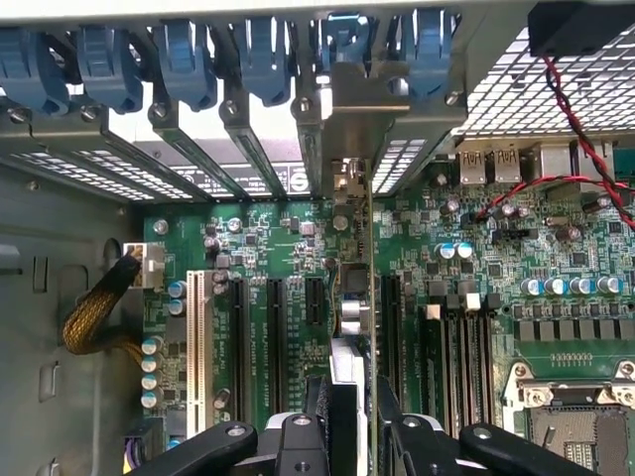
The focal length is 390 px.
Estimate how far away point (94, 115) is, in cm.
11.0
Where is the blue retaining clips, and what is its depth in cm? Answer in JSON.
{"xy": [263, 55], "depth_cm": 9.5}
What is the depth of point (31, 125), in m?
0.110
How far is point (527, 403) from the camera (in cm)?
20.1
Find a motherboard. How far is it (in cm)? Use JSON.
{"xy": [258, 233], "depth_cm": 21.7}
